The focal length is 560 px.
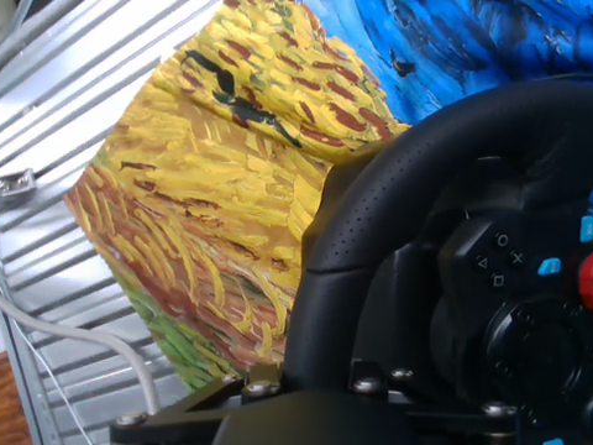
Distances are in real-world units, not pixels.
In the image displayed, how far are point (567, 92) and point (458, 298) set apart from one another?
0.094 metres

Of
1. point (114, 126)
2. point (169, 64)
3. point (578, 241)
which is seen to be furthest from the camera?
point (114, 126)

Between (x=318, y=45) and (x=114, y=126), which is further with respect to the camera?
(x=114, y=126)

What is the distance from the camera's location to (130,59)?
2.041 feet

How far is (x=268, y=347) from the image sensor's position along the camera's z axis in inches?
21.98

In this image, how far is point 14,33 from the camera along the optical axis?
696 mm

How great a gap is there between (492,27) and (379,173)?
286 mm

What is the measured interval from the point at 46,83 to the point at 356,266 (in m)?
0.627

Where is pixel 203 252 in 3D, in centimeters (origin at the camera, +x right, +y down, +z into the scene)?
(-9.9, 3.2, 59.9)

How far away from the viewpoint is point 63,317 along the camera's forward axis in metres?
0.709

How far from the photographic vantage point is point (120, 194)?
25.62 inches

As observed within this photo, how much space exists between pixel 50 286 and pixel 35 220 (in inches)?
3.30

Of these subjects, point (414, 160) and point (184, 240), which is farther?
point (184, 240)

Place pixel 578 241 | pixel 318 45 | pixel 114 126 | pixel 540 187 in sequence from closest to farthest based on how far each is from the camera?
pixel 540 187
pixel 578 241
pixel 318 45
pixel 114 126

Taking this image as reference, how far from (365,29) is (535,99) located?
0.300m

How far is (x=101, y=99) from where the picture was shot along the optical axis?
2.124ft

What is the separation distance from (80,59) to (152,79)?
116 mm

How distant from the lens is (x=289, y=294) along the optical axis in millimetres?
542

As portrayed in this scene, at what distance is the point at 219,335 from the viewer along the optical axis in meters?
0.593

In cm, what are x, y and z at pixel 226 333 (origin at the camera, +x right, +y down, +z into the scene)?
(-7.2, 11.5, 58.6)

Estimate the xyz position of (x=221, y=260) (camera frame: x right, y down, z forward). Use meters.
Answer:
(-0.078, 0.039, 0.586)

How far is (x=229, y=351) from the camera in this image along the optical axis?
0.586 m

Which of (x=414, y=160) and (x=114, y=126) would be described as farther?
(x=114, y=126)
